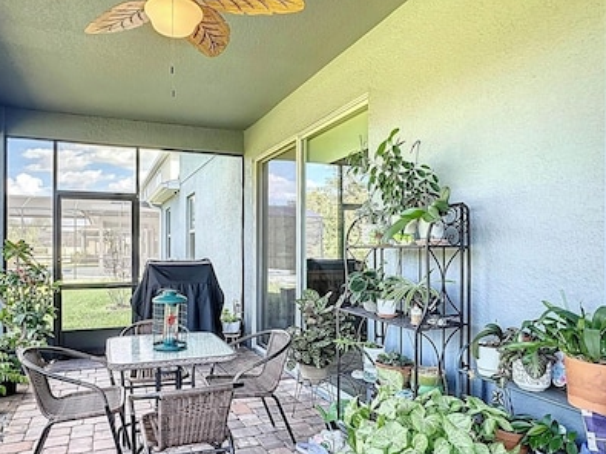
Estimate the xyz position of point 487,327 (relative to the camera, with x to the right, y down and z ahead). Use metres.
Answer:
(0.92, 0.52, 2.22)

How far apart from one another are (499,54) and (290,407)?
9.74 feet

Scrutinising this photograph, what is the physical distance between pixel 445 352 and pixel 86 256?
4681 mm

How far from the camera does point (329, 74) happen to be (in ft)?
13.5

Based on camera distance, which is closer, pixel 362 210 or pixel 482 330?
pixel 482 330

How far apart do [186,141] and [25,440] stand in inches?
160

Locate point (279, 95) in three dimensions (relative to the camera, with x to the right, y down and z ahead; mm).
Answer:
(-279, -1415, 4888)

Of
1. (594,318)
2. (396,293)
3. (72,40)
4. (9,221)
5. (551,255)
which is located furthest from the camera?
(9,221)

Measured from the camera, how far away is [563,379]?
1.83m

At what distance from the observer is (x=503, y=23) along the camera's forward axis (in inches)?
96.2

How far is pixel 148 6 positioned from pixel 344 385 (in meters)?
3.05

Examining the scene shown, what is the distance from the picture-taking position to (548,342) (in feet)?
5.81

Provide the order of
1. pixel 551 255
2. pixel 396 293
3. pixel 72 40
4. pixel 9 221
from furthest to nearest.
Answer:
pixel 9 221 > pixel 72 40 > pixel 396 293 > pixel 551 255

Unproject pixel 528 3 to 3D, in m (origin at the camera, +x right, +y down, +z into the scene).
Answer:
(1.08, -1.07, 2.32)

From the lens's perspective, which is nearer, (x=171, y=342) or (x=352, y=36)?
(x=171, y=342)

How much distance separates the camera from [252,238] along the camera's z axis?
233 inches

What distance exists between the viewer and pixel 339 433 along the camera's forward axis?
2.59 metres

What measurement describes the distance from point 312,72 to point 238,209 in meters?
2.54

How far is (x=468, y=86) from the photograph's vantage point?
2.64m

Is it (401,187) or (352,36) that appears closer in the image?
(401,187)

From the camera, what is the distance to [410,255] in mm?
3032

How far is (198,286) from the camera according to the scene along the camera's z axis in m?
4.48

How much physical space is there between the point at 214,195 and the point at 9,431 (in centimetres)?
488
